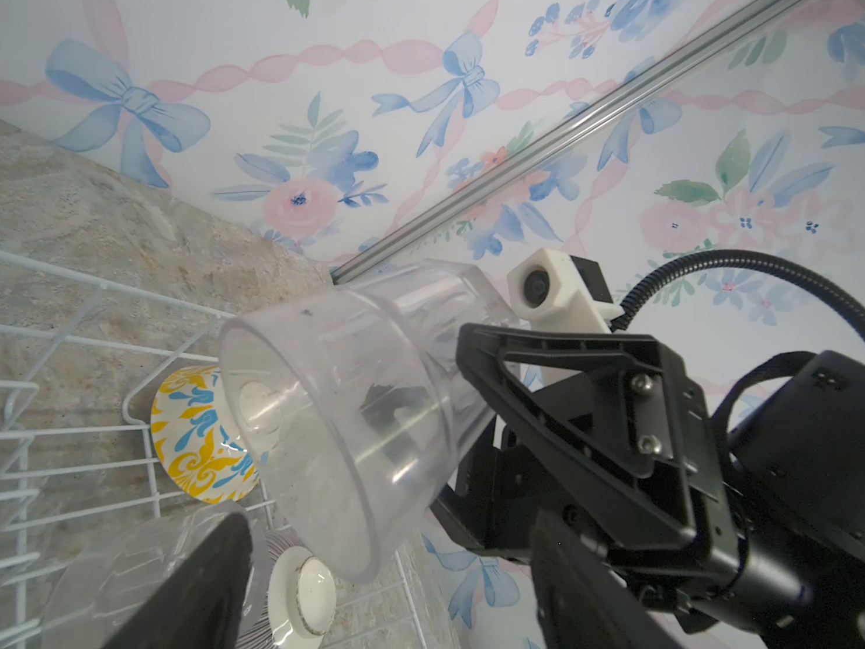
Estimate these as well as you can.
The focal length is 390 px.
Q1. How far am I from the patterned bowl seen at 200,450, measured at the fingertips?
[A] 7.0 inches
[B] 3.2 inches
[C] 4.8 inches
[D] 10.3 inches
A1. D

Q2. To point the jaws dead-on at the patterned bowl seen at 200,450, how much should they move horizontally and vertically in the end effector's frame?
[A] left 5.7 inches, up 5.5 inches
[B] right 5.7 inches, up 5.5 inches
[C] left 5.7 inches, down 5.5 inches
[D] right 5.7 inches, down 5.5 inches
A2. C

